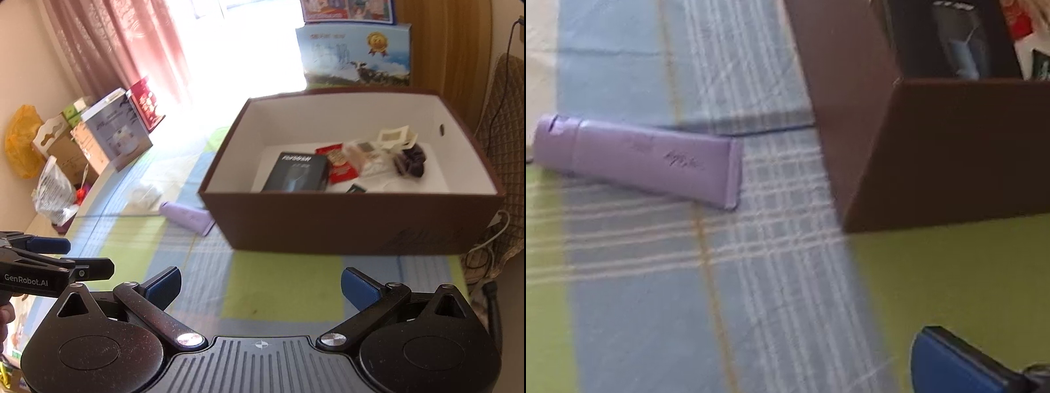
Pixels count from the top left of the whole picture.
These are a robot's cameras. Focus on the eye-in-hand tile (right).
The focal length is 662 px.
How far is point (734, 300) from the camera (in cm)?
32.1
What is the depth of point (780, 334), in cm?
30.9
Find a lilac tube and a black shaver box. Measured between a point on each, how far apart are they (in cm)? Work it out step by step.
Lilac tube: at (639, 160), depth: about 34.8 cm
Black shaver box: at (945, 34), depth: about 36.3 cm
Offset in the image plane: about 19.0 cm
Depth offset = 36.3 - 34.8 = 1.5 cm
Distance = sqrt(offset in the image plane^2 + depth offset^2) = sqrt(19.0^2 + 1.5^2) = 19.1 cm
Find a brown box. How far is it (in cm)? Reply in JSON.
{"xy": [1030, 149], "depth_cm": 28.7}
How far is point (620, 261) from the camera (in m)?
0.332
